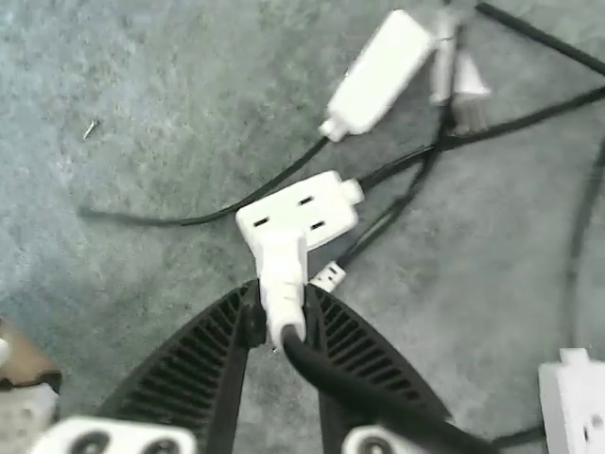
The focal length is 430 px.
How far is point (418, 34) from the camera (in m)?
0.175
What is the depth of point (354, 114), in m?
0.178
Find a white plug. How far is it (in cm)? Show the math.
Location: (400, 46)
Endpoints: (353, 64), (396, 97)
Size in the image = √((396 − 353)² + (97 − 64)²) = 54 px
True size ≈ 2.3 cm
Distance from the camera = focal length × true size ÷ size in the image = 430 × 2.3 ÷ 54 = 18.3 cm
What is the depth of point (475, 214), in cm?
20.7
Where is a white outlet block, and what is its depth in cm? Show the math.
Location: (316, 205)
Endpoints: (248, 242), (360, 190)
Size in the image = √((360 − 248)² + (242 − 190)²) = 123 px
True size ≈ 5.7 cm
Distance from the camera = focal length × true size ÷ size in the image = 430 × 5.7 ÷ 123 = 19.9 cm
